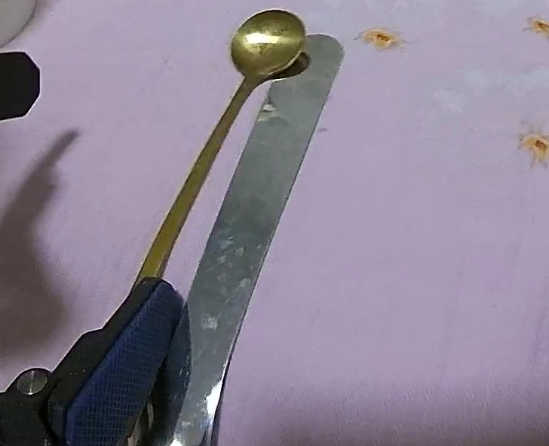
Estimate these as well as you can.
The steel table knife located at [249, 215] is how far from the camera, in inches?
5.0 in

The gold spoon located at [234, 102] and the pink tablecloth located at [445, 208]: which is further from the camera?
the gold spoon

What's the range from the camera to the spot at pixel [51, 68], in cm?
17.4 cm

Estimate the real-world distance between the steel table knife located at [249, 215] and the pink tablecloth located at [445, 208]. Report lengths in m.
0.054 m

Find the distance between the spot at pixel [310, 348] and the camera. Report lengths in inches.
4.3 in

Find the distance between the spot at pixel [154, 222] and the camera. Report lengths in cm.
13.1 cm

